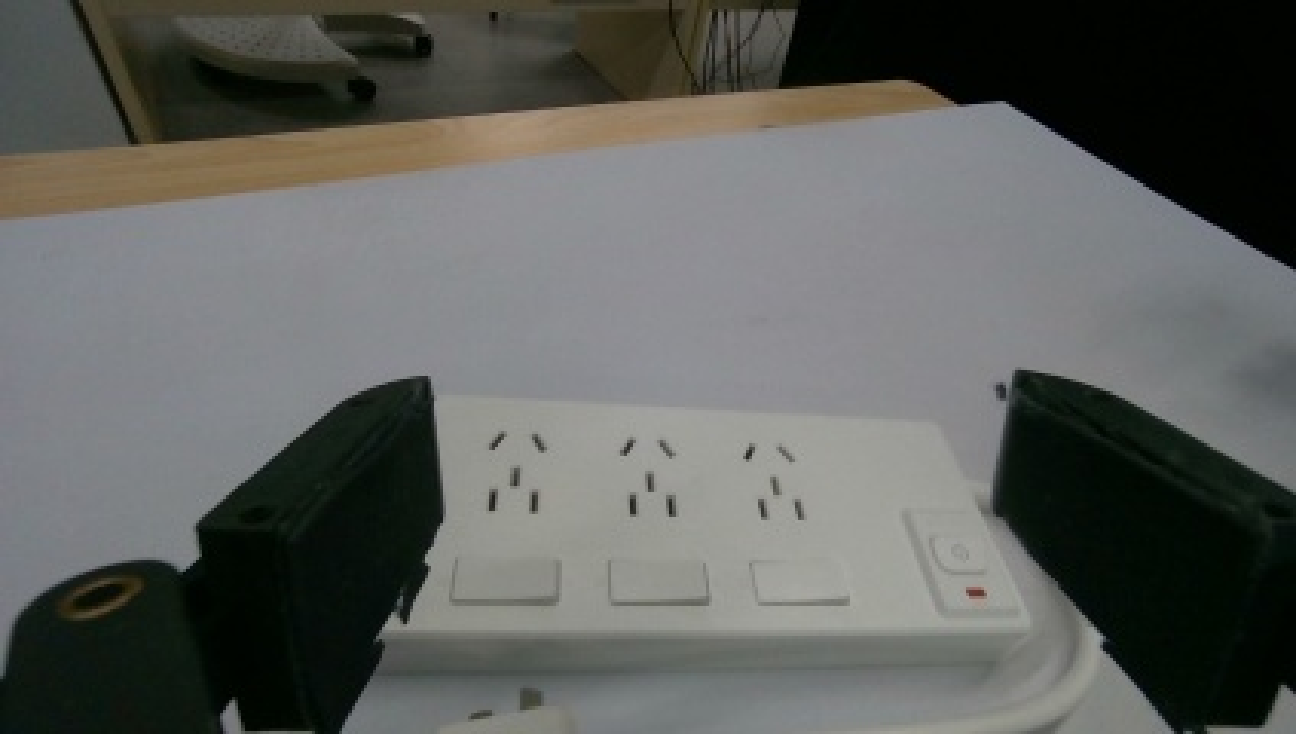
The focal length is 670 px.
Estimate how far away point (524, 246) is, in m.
0.340
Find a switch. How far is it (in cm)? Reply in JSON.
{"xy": [961, 561], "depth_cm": 21.7}
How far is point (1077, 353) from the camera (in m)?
0.356
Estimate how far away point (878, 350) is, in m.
0.328
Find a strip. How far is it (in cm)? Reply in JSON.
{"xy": [689, 530], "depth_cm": 21.0}
